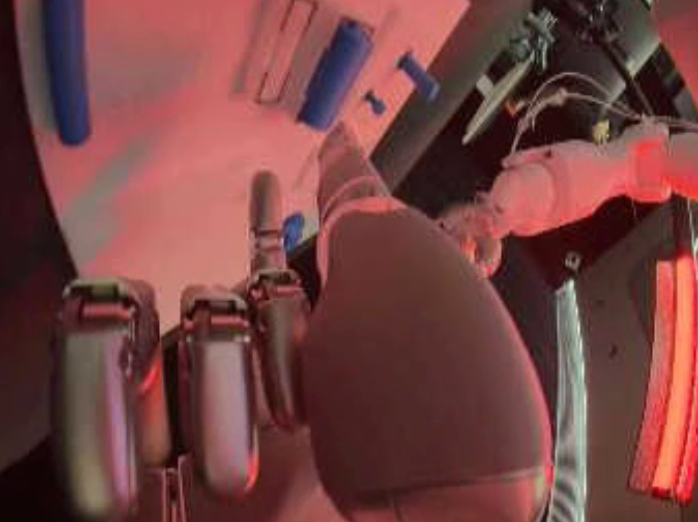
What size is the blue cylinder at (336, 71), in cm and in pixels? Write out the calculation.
Actual size ≈ 6.0 cm
Opposite edges: (309, 125), (360, 25)
Apparent size = √((360 - 309)² + (125 - 25)²) = 112 px
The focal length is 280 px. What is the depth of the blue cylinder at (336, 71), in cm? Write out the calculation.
Depth = focal length · actual size / apparent size = 280 · 6.0 / 112 = 15.0 cm
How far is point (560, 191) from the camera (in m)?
0.366
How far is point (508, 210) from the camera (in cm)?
36.9
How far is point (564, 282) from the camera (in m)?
2.599
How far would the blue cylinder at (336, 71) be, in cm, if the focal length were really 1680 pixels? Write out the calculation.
Depth = focal length · actual size / apparent size = 1680 · 6.0 / 112 = 90.0 cm
